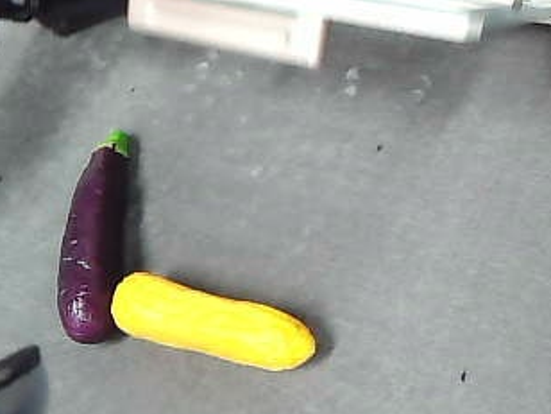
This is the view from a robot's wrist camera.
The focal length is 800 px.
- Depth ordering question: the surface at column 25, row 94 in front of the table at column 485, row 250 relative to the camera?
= no
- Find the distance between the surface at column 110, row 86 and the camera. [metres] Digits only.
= 0.648
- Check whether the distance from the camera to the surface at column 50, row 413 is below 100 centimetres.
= yes
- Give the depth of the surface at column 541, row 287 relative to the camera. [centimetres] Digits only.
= 44.2
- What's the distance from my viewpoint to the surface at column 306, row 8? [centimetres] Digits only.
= 40.5
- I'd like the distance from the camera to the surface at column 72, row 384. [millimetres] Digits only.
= 520
